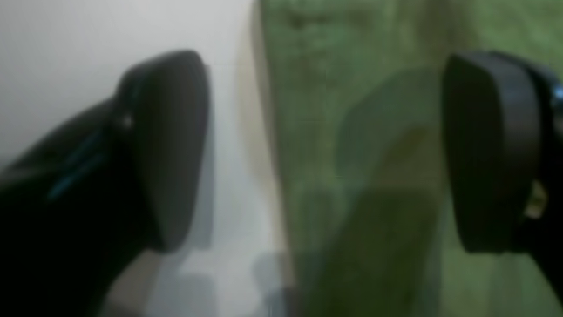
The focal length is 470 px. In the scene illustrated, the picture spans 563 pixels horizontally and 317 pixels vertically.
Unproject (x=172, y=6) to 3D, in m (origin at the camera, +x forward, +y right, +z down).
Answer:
(0.112, -0.025, -0.036)

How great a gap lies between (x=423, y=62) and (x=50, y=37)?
0.089 metres

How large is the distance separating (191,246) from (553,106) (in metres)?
0.087

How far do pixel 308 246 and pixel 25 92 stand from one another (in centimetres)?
7.5

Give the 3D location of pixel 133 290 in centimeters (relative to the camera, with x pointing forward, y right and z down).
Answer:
(12.3, -3.5, 3.1)

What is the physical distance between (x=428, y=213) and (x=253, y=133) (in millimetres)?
48

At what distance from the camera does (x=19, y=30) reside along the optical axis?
112 millimetres

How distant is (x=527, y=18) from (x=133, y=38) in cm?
10.0

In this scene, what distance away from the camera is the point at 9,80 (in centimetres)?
11.4

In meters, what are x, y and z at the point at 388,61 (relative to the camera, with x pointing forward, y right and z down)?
(0.116, 0.027, -0.025)

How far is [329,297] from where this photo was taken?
120mm

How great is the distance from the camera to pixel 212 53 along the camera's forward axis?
0.114 m

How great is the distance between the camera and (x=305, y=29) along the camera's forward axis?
11.2 cm

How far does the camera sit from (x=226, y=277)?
12.3 centimetres

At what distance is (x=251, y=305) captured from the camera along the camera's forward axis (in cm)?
12.4

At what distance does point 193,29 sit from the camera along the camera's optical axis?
113 millimetres

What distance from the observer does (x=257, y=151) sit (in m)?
0.119
